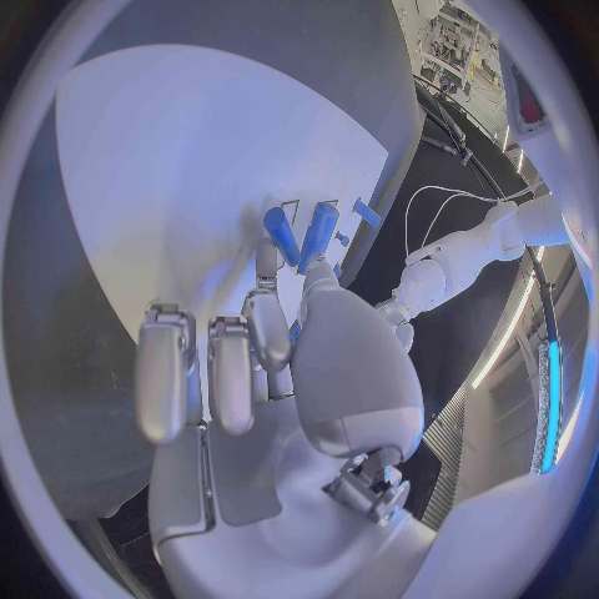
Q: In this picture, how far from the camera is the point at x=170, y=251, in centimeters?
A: 7.6cm.
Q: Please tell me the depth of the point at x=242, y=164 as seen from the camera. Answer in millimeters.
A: 82mm.
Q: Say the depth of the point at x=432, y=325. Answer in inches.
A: 30.7in.
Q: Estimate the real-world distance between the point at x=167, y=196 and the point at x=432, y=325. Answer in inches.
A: 44.8in.
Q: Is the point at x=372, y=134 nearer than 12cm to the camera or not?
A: Nope.
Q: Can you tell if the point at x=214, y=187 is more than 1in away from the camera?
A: Yep.
